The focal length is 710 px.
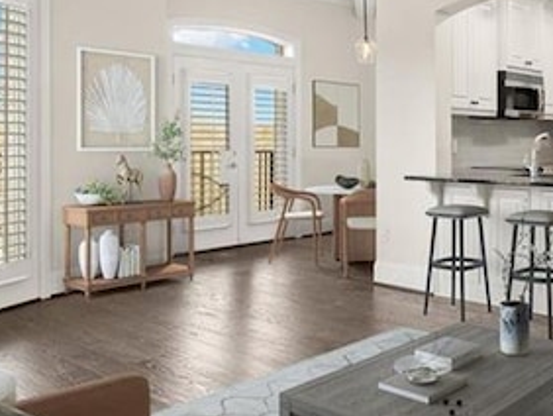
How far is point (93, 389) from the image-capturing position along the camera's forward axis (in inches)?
81.9

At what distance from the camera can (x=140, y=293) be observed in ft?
20.7

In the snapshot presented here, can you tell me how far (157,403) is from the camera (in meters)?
3.61

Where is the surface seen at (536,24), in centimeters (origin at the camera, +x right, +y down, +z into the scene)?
(278, -197, 731)

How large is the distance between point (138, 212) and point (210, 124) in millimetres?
2366

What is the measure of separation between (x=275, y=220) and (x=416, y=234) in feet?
11.6

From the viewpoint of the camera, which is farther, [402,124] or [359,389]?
[402,124]

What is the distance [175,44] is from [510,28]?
3.66 m

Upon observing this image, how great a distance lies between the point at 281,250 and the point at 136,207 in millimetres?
2437

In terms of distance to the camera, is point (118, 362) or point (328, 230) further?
point (328, 230)

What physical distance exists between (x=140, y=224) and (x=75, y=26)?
1.78m

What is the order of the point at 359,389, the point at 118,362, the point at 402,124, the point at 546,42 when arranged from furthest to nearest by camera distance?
the point at 546,42 > the point at 402,124 > the point at 118,362 > the point at 359,389

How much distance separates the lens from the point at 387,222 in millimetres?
6210

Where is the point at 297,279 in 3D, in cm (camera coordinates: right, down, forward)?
(21, 67, 665)

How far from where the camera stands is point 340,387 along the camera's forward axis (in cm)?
262

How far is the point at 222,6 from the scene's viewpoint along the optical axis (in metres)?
8.43

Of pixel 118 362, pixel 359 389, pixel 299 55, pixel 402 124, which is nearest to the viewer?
pixel 359 389

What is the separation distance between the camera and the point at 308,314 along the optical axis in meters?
5.28

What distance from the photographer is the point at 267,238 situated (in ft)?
30.3

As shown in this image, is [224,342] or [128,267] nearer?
[224,342]

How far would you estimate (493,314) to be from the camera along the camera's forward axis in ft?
16.5

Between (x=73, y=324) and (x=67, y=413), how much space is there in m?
3.43

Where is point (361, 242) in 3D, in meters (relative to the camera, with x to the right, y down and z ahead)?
(0.87, 0.35, 7.09)
